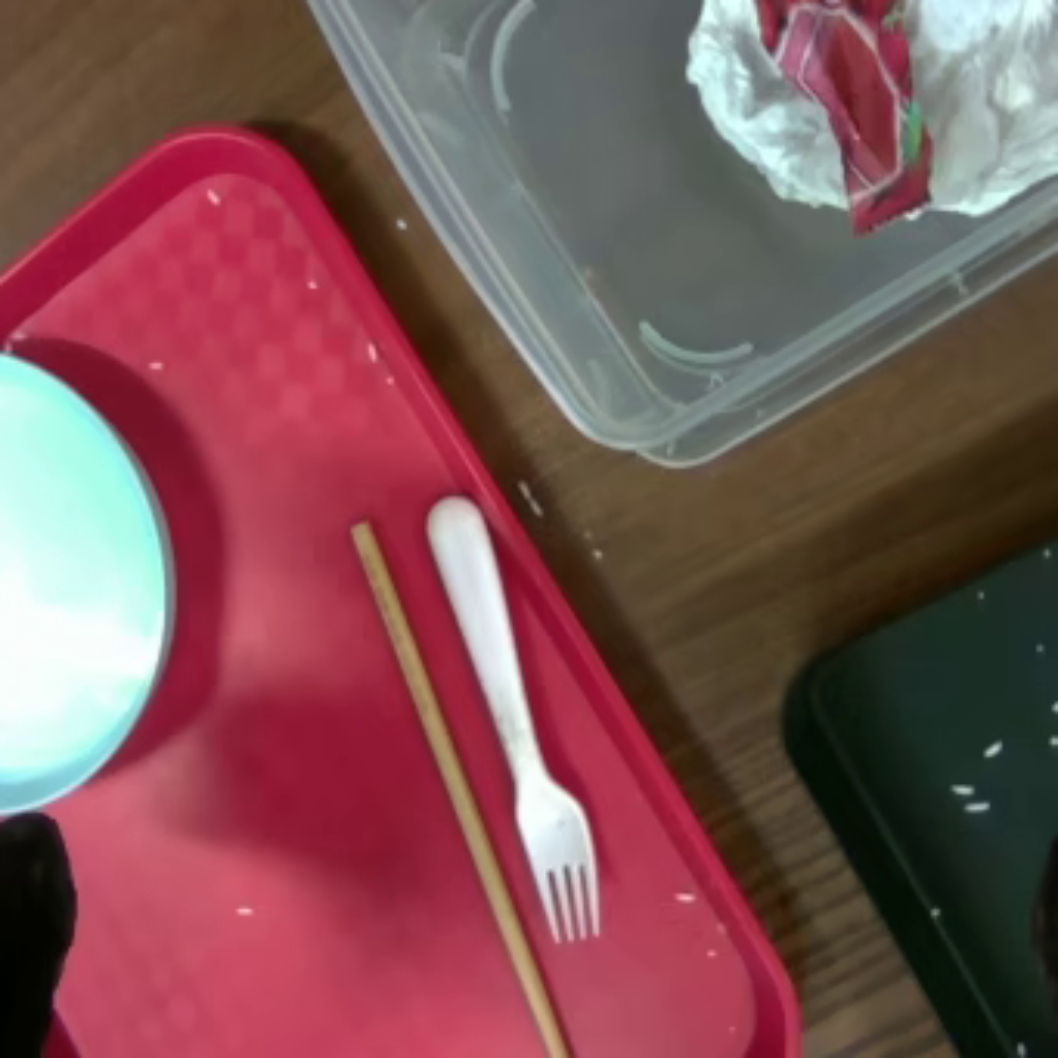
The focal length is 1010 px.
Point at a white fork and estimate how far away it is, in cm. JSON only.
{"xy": [550, 814], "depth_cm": 35.6}
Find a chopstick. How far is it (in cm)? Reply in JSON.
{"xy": [364, 532], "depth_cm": 37.3}
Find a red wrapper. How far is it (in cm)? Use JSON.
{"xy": [848, 23], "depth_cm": 29.1}
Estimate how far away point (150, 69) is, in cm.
39.5
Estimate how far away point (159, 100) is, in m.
0.394
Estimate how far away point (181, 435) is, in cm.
39.4
